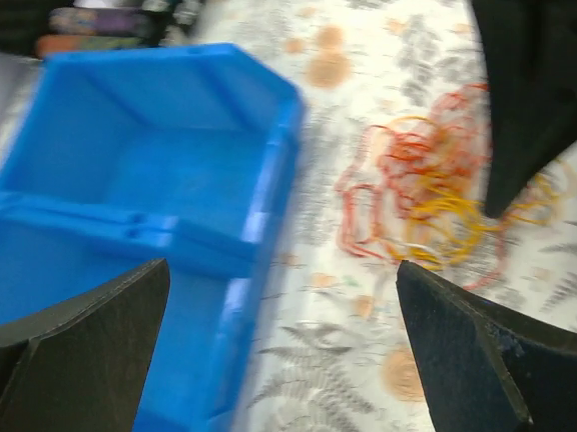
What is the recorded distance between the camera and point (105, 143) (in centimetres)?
42.7

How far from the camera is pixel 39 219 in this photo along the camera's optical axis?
29.9 cm

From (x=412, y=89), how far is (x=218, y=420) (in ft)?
1.044

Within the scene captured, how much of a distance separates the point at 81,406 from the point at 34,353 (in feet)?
0.080

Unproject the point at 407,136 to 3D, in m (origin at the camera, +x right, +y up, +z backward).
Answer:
(0.104, 0.070, -0.345)

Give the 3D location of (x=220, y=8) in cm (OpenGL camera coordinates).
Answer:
(-8.3, 25.4, -48.1)

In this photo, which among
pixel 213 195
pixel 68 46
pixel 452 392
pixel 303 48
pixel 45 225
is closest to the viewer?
pixel 452 392

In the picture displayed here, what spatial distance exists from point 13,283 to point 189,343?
0.170 m

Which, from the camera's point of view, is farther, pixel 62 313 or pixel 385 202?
pixel 385 202

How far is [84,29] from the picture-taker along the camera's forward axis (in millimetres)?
494

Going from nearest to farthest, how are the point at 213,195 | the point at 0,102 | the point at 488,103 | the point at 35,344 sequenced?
1. the point at 35,344
2. the point at 488,103
3. the point at 213,195
4. the point at 0,102

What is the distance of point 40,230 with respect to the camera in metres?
0.337

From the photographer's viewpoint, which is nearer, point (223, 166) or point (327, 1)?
point (223, 166)

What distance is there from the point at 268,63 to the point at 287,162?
0.150 meters

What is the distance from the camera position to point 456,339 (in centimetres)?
10.0

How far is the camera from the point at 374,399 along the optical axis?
0.283 meters

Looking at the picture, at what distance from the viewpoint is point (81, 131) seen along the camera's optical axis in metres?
0.398

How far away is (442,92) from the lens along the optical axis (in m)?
0.348

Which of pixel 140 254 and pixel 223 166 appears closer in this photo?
pixel 140 254

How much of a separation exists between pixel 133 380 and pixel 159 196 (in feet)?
1.028

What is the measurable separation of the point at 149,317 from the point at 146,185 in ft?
1.039

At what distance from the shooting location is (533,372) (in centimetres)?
6.9

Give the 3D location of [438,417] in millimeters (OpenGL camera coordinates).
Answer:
(43, -58, -110)
